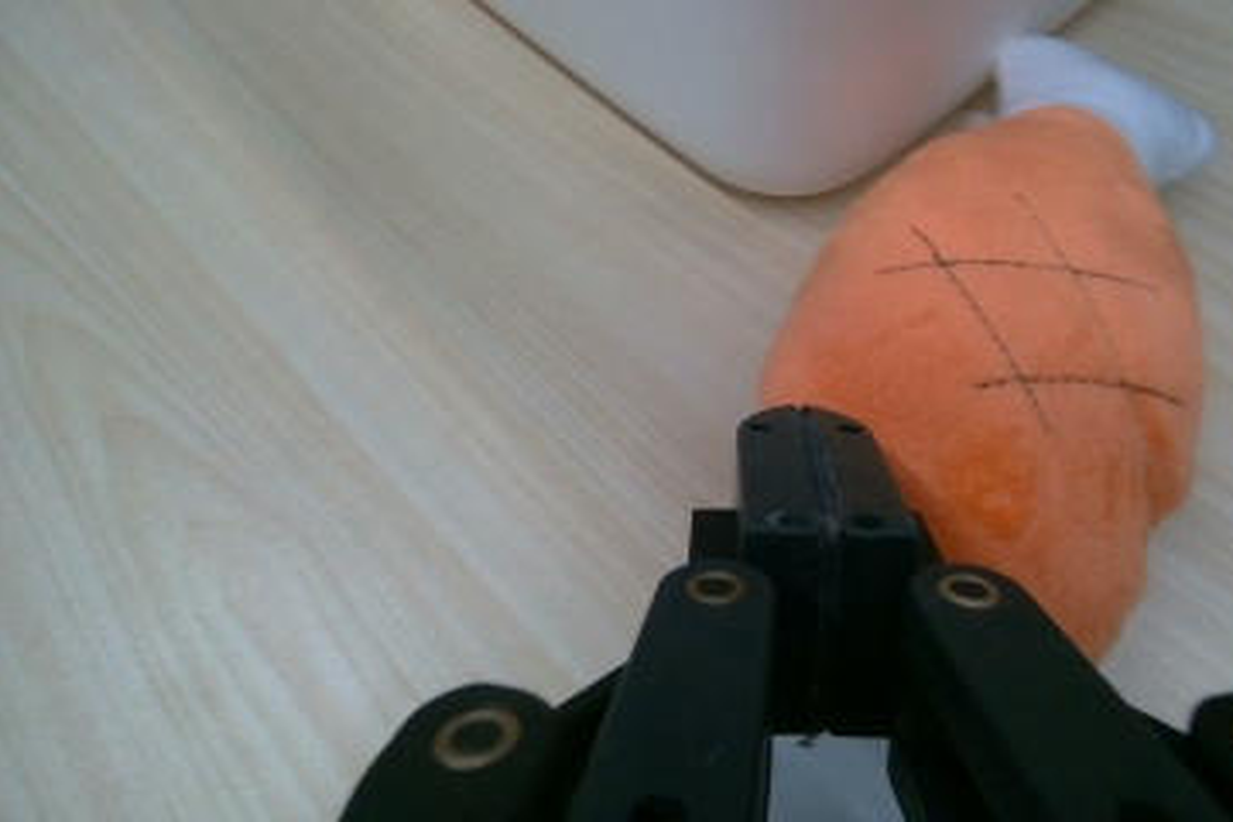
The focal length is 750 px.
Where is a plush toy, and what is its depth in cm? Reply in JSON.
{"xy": [991, 330], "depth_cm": 9.7}
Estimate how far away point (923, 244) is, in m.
0.11
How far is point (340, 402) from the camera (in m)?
0.17
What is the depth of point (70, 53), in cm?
23.1
